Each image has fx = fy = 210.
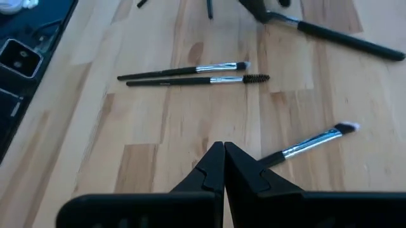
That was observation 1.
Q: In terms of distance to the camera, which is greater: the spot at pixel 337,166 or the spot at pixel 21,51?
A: the spot at pixel 21,51
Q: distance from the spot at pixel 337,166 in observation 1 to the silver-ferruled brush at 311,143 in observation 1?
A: approx. 2cm
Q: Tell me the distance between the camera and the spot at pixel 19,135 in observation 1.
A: approx. 27cm
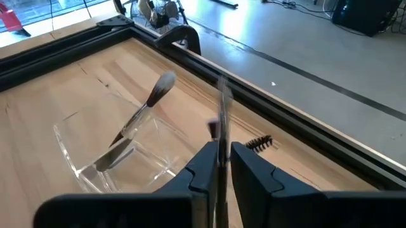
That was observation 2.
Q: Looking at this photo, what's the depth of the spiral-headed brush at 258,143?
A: approx. 23cm
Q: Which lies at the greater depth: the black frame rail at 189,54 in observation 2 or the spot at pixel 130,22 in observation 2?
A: the spot at pixel 130,22 in observation 2
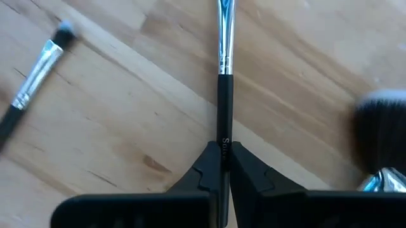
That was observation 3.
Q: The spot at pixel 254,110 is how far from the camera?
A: approx. 10cm
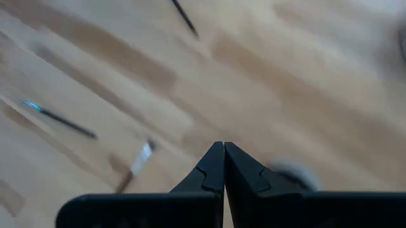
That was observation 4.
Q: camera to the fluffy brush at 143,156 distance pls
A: approx. 28cm
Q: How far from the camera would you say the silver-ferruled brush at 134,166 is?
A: approx. 28cm
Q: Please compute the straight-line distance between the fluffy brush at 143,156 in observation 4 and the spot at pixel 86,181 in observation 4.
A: approx. 9cm
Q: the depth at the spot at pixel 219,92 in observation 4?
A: approx. 28cm
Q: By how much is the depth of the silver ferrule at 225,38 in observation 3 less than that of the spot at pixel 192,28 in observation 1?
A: 15cm
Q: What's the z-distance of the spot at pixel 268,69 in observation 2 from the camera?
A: approx. 174cm
